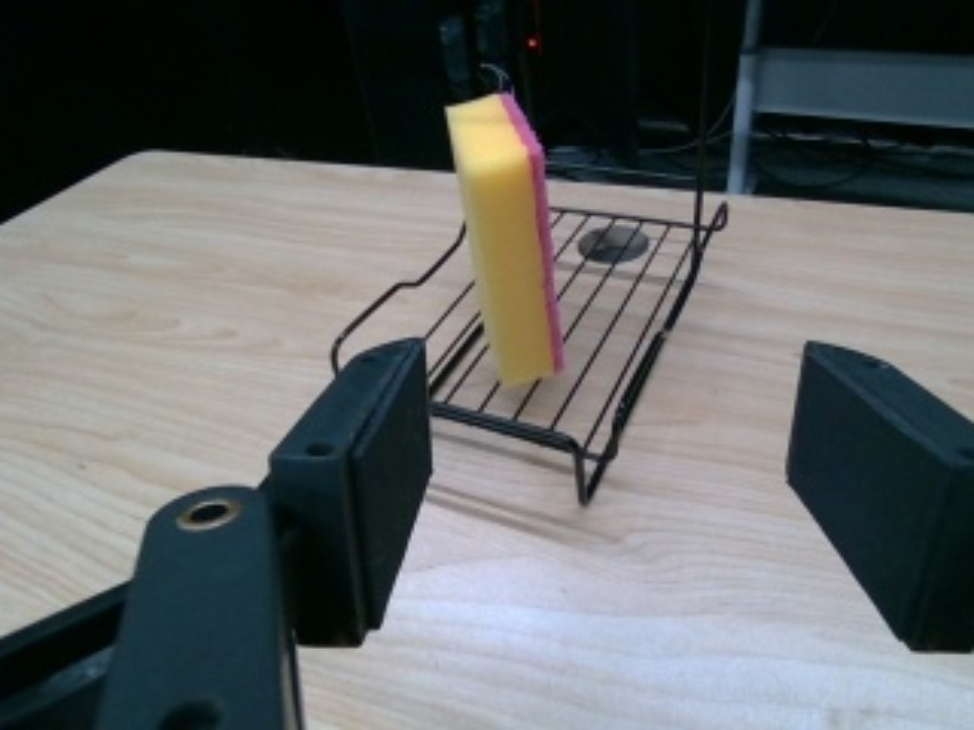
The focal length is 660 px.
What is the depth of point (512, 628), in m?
0.255
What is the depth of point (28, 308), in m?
0.478
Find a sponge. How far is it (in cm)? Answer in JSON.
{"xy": [491, 138], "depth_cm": 25.4}
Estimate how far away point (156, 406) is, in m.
0.378
